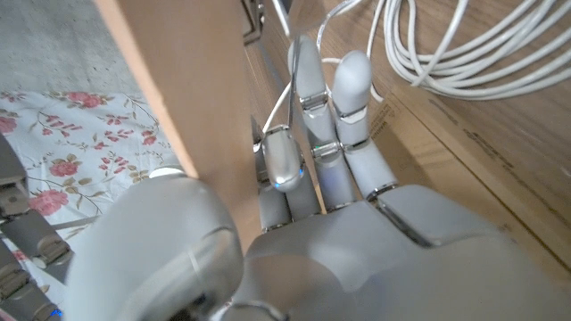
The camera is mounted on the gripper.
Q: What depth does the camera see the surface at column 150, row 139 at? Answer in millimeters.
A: 613
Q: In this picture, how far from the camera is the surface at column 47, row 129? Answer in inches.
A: 20.8
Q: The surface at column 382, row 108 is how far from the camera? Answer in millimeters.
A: 174
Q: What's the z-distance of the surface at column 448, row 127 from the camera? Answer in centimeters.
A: 14.6
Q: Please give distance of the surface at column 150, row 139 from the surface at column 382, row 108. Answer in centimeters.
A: 66.1
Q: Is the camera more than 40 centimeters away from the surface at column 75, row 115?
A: Yes.
